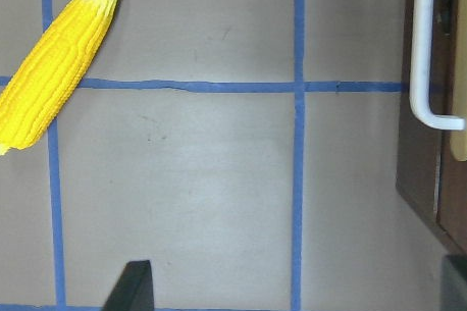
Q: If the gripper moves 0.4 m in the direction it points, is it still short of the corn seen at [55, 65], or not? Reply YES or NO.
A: NO
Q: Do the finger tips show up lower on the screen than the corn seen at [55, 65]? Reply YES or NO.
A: YES
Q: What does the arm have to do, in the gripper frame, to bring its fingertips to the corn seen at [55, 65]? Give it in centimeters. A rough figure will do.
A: left by 19 cm, up by 6 cm, forward by 26 cm
